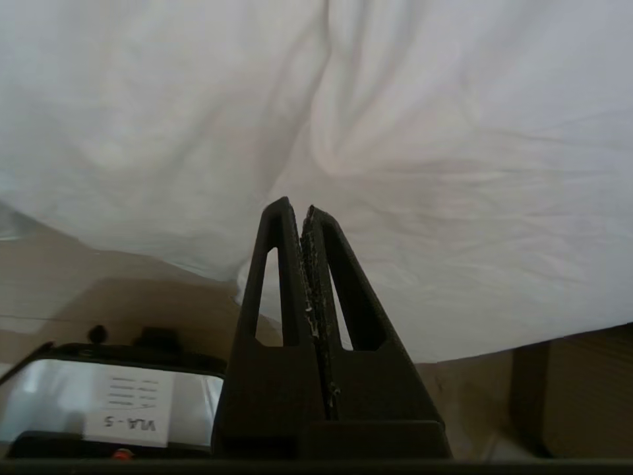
Let's figure out how wide the small white card at pixel (128, 417) is. Approximately 9.3 cm.
depth of the small white card at pixel (128, 417) Its depth is about 52.4 cm.
